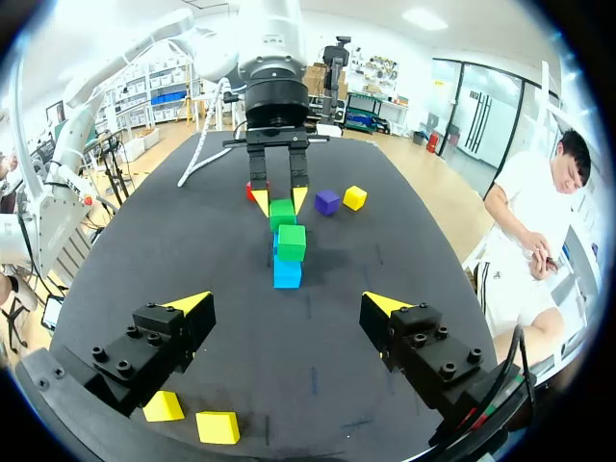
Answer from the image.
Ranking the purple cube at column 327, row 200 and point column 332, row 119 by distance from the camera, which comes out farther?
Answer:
Point column 332, row 119.
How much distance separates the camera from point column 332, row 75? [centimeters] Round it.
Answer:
195 centimeters.
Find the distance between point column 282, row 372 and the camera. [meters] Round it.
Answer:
0.16 meters.
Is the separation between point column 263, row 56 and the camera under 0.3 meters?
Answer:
Yes.
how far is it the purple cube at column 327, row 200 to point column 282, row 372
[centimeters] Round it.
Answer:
26 centimeters.
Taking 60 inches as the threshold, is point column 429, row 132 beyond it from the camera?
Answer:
Yes.
